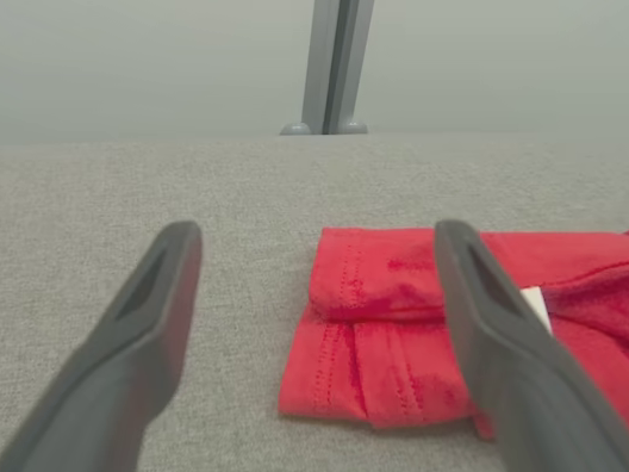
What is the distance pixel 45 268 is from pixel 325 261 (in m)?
0.12

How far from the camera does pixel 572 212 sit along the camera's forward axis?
33.3 cm

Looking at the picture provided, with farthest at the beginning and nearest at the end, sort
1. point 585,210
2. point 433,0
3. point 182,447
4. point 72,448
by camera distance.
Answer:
point 433,0, point 585,210, point 182,447, point 72,448

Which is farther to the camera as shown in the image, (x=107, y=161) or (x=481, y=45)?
(x=481, y=45)

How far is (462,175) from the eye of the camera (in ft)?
1.19

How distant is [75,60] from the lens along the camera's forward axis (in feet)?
1.91

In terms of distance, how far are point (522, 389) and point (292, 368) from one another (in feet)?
0.45

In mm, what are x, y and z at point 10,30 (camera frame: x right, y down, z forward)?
(-292, -197, 551)

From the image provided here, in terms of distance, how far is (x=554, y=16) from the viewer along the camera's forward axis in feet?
2.27

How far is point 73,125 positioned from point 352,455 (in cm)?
54.4

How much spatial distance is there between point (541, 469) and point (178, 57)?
1.991 feet

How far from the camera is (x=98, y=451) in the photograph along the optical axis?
0.07 m

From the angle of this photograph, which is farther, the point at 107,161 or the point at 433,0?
the point at 433,0

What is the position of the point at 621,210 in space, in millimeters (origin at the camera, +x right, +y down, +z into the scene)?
(182, -15, 342)

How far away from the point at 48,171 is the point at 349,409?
0.733ft

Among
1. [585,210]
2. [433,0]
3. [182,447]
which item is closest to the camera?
[182,447]

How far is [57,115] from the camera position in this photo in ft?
2.01

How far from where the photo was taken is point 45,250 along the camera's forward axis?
25.9 cm

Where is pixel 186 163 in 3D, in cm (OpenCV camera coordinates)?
(-7.6, -4.3, 34.8)

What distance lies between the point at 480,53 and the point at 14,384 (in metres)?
0.65

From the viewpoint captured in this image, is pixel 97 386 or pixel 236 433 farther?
pixel 236 433

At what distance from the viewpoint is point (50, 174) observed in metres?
0.32

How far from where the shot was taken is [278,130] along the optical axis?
689 millimetres
